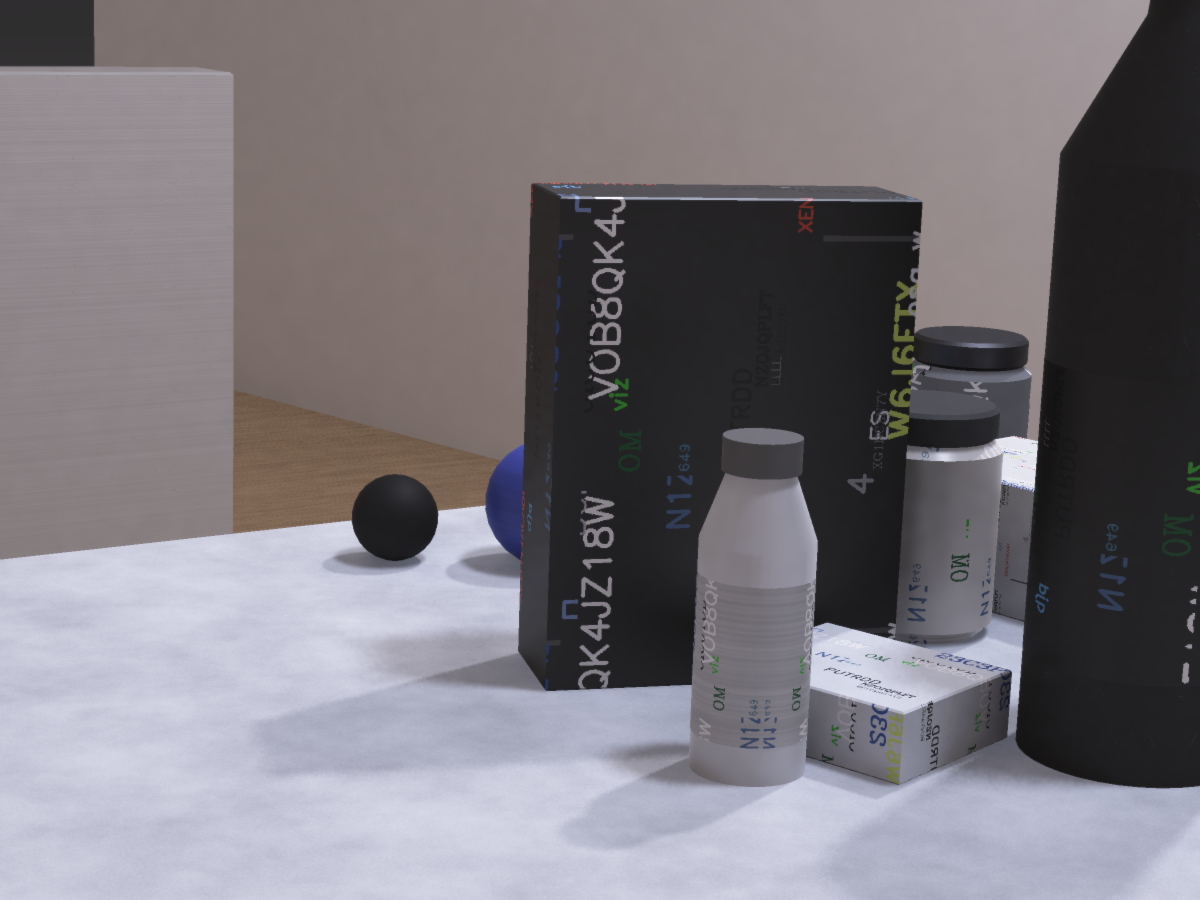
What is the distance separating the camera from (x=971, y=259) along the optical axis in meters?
4.001

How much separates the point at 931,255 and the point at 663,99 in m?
0.708

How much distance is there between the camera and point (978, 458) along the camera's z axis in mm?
1027

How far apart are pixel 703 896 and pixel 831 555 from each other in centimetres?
25.1

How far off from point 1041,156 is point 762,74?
64.1cm

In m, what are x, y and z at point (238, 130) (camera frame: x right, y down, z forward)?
(-0.860, -0.760, 5.486)

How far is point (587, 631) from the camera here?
0.957 metres

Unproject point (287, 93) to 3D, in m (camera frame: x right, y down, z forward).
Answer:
(-0.722, -0.824, 5.332)

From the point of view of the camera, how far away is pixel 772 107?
4283mm

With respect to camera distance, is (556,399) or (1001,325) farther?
(1001,325)

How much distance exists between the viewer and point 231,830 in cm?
79.7

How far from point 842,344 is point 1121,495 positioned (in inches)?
6.01

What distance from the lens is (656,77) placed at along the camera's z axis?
4486 mm

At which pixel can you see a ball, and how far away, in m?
(395,517), 1.131 m

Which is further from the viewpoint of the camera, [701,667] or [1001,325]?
[1001,325]

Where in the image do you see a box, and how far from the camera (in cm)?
(689, 364), 94.2 cm

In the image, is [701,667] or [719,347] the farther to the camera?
[719,347]

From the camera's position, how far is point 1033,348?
154.76 inches

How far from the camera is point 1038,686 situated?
89.0cm
